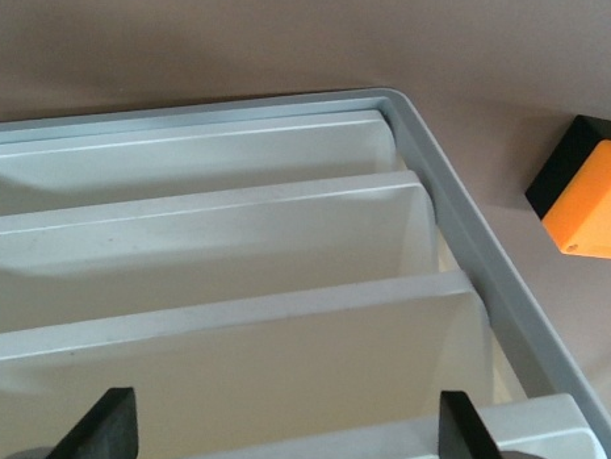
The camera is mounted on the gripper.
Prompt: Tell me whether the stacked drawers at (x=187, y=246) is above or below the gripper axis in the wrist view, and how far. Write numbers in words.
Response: up: four centimetres

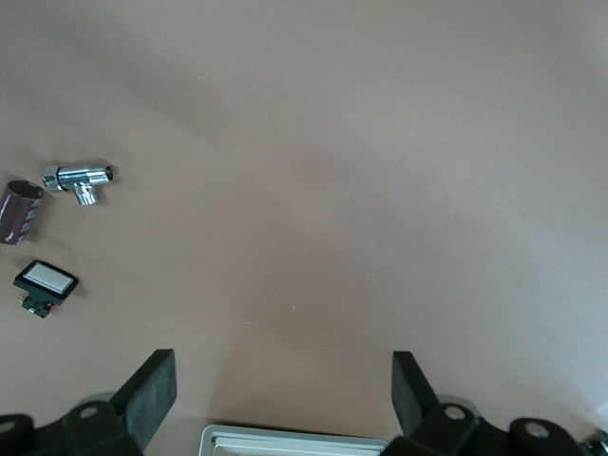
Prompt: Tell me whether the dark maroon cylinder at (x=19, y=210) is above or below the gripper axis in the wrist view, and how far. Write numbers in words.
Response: up: seven centimetres

